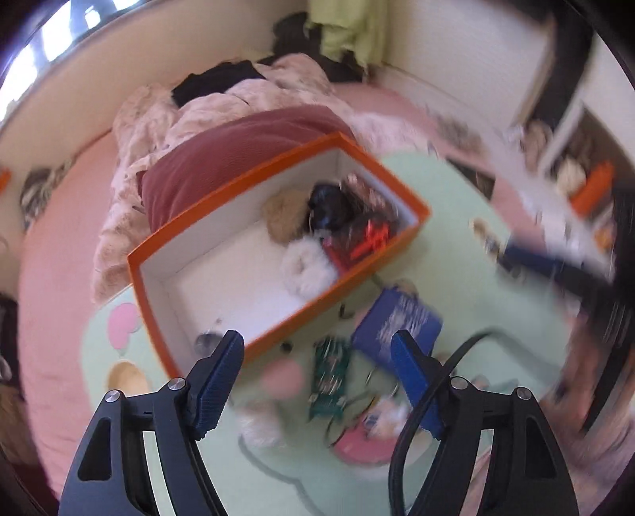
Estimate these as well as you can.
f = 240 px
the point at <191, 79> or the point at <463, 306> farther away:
The point at <191, 79>
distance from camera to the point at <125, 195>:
32.7 centimeters
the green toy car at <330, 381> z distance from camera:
19.4 centimeters
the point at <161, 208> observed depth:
28.5 centimeters
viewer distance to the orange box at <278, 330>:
17.3 centimeters
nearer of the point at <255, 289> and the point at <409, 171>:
The point at <255, 289>
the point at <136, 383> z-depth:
18.8 centimeters
